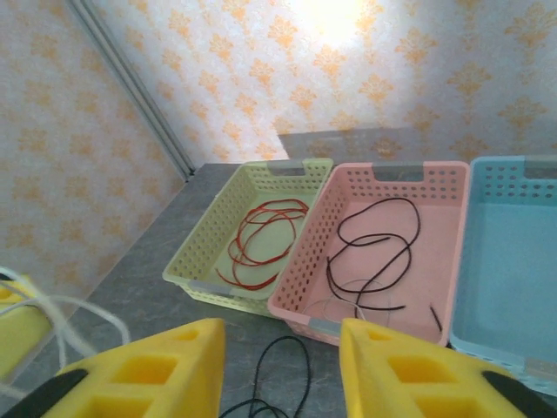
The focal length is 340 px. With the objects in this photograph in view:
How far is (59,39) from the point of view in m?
0.692

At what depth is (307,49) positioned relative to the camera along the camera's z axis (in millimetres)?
586

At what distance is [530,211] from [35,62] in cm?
90.9

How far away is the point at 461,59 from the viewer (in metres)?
0.494

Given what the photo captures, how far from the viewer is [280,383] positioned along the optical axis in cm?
43.7

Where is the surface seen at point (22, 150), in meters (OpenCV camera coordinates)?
(-0.504, -0.109, 0.654)

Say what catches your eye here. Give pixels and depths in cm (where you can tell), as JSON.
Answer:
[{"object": "red cable", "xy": [261, 239]}, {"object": "green basket", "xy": [205, 261], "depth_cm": 61.7}, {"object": "pink basket", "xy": [439, 178], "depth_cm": 51.8}, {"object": "blue basket", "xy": [513, 261], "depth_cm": 44.4}]

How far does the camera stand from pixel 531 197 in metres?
0.487

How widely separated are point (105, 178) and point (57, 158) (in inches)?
4.38

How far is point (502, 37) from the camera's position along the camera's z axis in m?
0.453

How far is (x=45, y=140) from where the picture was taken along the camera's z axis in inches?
27.06

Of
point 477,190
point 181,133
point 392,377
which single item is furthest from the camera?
point 181,133

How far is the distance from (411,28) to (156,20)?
494mm

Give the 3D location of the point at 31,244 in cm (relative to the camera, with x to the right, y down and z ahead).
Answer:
(-50.5, 7.7, 68.0)

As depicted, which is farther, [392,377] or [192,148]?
[192,148]

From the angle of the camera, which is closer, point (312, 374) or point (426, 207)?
point (312, 374)

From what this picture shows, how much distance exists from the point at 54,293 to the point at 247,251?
44.6cm

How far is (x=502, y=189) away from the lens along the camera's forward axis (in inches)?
19.59
